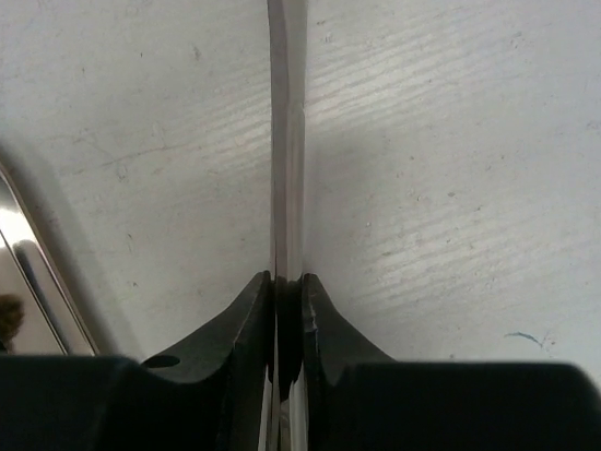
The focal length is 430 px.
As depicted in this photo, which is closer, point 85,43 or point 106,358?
point 106,358

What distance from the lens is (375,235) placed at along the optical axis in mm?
147

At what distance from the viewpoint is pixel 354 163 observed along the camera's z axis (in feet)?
0.47

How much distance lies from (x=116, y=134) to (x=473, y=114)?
0.392 feet

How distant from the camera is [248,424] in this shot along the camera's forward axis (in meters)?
0.09

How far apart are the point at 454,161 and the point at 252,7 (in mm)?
82

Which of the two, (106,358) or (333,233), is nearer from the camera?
(106,358)

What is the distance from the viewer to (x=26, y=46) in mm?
143

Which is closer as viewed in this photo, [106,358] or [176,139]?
[106,358]

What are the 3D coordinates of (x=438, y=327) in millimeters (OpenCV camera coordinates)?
(49, 36, 151)

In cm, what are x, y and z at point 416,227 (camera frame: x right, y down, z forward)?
(4.0, 0.1, 14.6)

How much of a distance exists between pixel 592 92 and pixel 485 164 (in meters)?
0.04

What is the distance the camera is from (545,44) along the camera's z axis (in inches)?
5.31

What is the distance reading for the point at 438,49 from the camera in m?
0.14

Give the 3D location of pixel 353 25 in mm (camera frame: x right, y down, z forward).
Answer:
(17, -64, 137)

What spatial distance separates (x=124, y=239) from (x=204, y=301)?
1.42 inches

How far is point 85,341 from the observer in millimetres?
151

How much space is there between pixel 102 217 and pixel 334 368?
0.11m

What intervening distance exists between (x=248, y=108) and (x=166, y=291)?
71 mm

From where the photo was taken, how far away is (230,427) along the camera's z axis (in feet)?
0.24

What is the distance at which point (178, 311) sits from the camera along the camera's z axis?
0.509 feet
